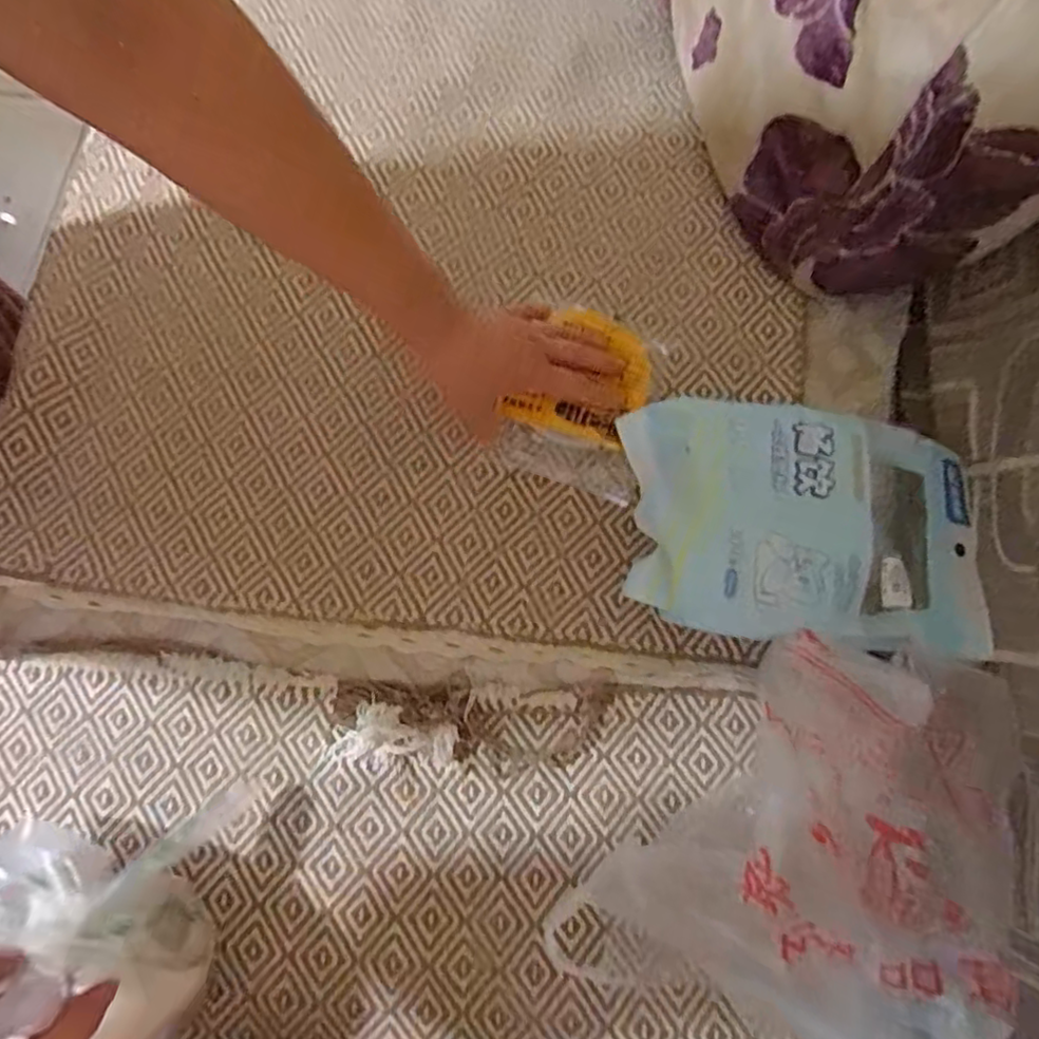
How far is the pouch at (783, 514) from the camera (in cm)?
46.0
